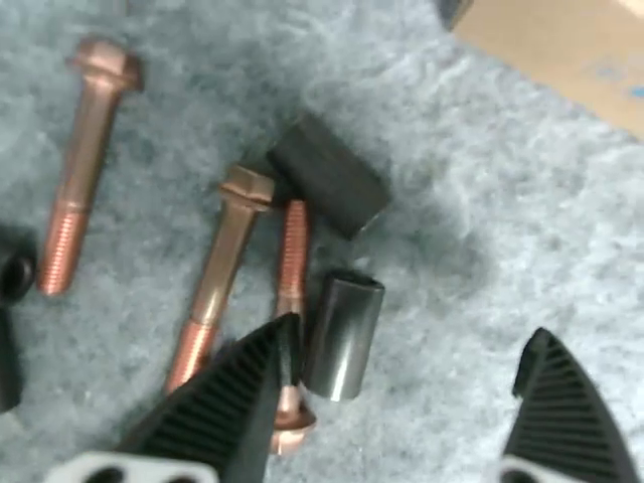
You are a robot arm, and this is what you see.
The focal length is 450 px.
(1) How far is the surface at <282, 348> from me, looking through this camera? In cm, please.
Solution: ~11.3 cm
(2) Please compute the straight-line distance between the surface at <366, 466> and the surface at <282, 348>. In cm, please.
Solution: ~6.1 cm
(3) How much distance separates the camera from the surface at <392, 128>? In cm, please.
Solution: ~13.4 cm
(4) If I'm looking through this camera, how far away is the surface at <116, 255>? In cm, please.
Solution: ~14.2 cm
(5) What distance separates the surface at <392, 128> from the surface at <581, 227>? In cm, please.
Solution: ~6.3 cm
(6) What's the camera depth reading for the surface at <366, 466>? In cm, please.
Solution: ~14.5 cm
